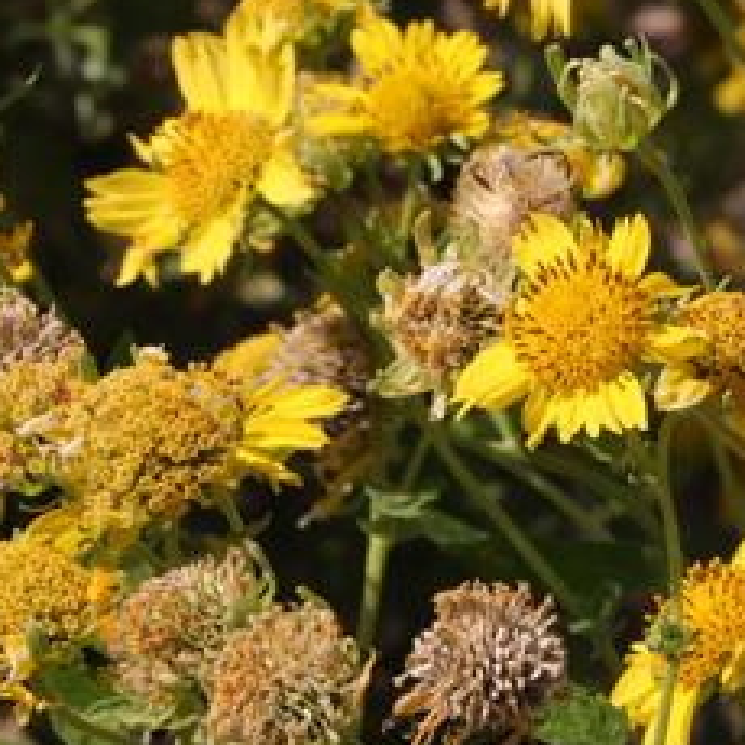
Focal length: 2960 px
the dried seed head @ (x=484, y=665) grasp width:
2.4cm
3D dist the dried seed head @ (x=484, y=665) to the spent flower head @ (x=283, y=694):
2.6cm
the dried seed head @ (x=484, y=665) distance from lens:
35.7cm
